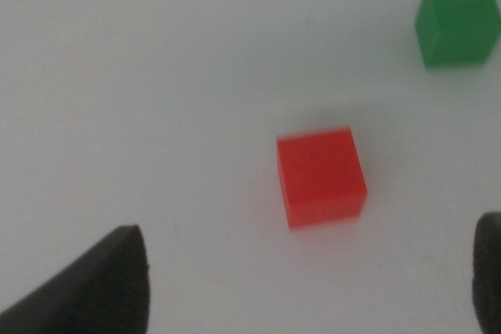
Is the red cube @ 322,179 sitting left or right of the fingertips?
Answer:
right
Would a 10 cm advance of the TCP along its approach vector fall short of the red cube @ 322,179?
Answer:
yes
How much lateral travel brings the tool tip in line with the green cube @ 458,23? (Unit: centimeters) Digits only. Positive means right.
Answer:
11.8
Would moving the gripper 70 cm in its pointing direction leave it still before the green cube @ 458,23?
Answer:
no
